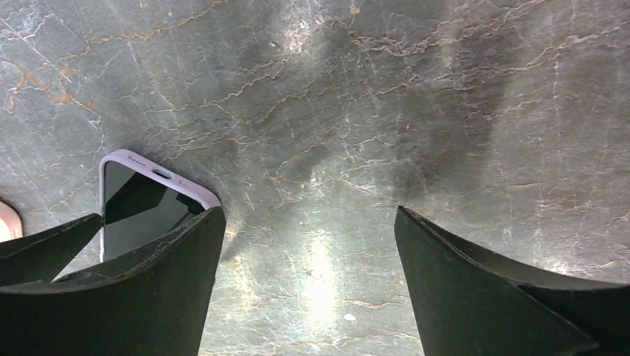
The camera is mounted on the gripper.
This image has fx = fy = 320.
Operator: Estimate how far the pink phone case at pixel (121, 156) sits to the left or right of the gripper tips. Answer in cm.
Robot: 11 centimeters left.
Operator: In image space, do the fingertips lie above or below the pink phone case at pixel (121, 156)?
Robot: Below.
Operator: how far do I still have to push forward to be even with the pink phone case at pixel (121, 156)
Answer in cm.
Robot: 5 centimeters.
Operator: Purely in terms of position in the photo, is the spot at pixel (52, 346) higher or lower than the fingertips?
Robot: Lower.
